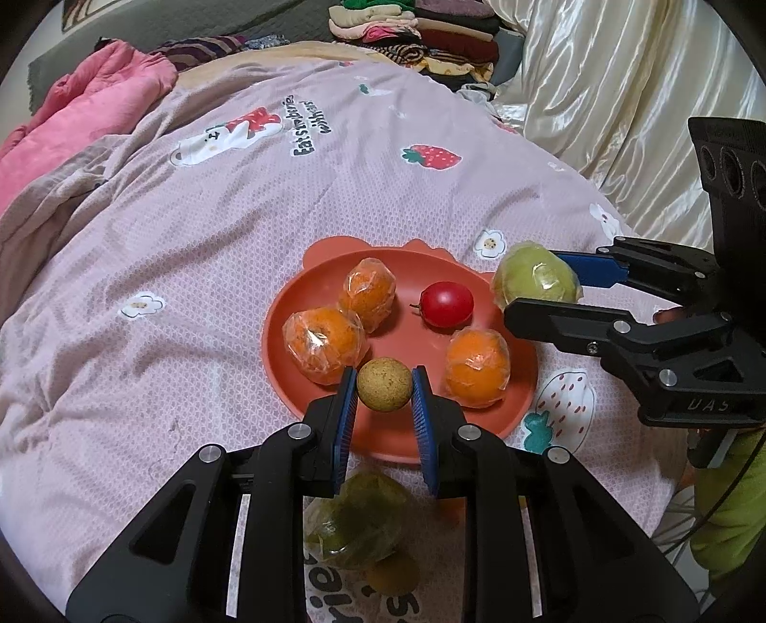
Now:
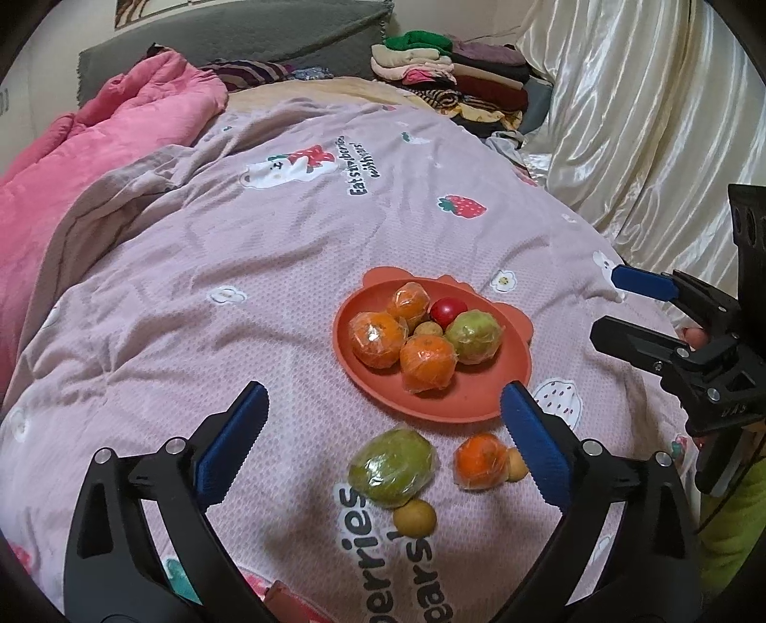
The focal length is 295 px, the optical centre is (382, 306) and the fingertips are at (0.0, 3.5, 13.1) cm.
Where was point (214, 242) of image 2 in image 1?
[135, 239]
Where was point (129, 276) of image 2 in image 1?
[55, 297]
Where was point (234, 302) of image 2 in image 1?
[147, 314]
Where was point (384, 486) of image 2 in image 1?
[344, 555]
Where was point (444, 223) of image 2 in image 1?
[410, 177]
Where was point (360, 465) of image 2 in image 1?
[311, 530]
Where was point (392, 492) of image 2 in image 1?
[355, 560]
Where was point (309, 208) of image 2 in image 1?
[242, 178]
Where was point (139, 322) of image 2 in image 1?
[57, 354]
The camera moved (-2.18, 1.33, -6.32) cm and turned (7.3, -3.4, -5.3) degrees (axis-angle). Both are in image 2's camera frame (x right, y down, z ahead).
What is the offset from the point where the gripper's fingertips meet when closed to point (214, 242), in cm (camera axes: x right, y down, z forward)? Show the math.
Same point in image 1: (135, 239)
Lens distortion: too large to triangulate
Depth ≈ 25.8 cm
Right of the camera ≈ -17.0 cm
Down from the camera ≈ -6.5 cm
Offset = (right, down, depth) - fingertips = (-17.0, -6.5, 25.8) - (0.0, 3.5, 13.1) = (-17.0, -10.0, 12.7) cm
Between the fingers? no
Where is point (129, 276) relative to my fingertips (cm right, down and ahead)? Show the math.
Same point in image 1: (55, 297)
Lens distortion: too large to triangulate
Depth ≈ 20.4 cm
Right of the camera ≈ -24.2 cm
Down from the camera ≈ -2.8 cm
Offset = (right, down, depth) - fingertips = (-24.2, -2.8, 20.4) - (0.0, 3.5, 13.1) = (-24.2, -6.3, 7.3) cm
Between the fingers? no
